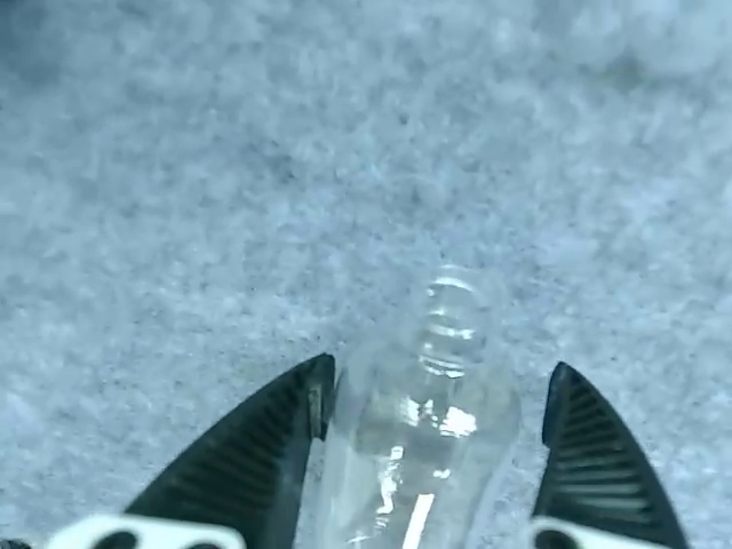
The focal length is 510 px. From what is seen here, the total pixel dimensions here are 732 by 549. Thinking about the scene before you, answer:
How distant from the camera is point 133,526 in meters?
0.069

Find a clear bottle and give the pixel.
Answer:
[429, 422]

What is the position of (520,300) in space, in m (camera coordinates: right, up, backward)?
(0.034, -0.006, -0.122)

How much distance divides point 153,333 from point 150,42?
7.2 cm

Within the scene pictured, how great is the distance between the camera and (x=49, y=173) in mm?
119

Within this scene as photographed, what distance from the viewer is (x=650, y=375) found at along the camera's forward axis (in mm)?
128

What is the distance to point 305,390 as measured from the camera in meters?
0.109

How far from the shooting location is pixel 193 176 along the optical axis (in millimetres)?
116

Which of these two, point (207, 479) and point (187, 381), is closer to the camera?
point (207, 479)

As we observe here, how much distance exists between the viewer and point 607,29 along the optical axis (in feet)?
0.312

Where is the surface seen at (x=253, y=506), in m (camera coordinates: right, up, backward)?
(-0.020, -0.036, -0.080)

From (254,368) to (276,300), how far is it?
0.024 m

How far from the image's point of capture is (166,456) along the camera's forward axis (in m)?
0.160

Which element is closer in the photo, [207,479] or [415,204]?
[207,479]

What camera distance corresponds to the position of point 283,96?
0.106 metres

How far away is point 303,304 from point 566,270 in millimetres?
63

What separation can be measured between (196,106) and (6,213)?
0.059 m

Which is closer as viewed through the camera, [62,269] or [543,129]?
[543,129]
